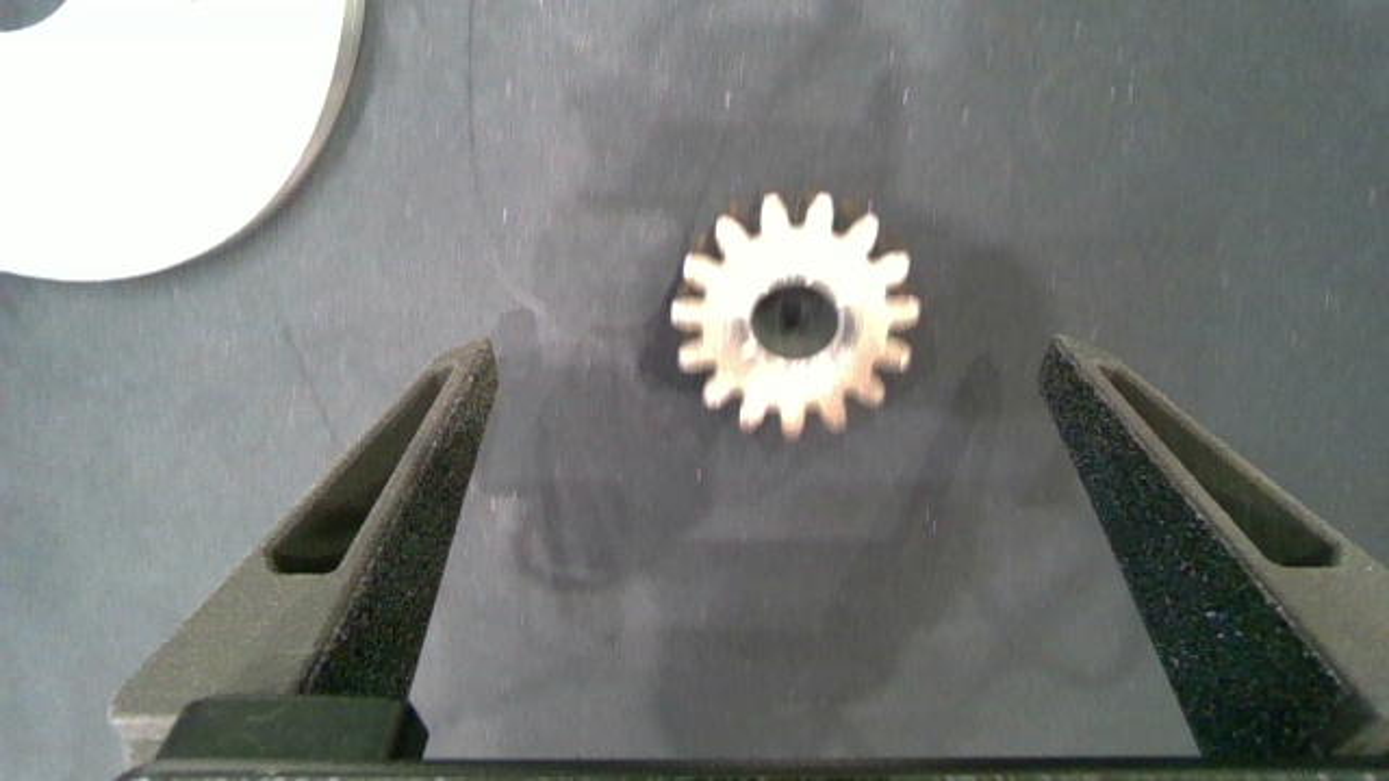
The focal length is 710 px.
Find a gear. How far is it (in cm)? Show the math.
Pixel: (797, 315)
Opposite edges: (775, 408), (820, 193)
Apparent span = √((820 - 775)² + (408 - 193)²) = 220 px
Physical span ≈ 3.8 cm
Depth = focal length · physical span / apparent span = 710 · 3.8 / 220 = 12.3 cm
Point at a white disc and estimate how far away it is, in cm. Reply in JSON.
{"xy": [170, 96], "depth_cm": 13.0}
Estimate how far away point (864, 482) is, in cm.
15.9
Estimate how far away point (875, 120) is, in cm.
13.0
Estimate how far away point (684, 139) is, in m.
0.134
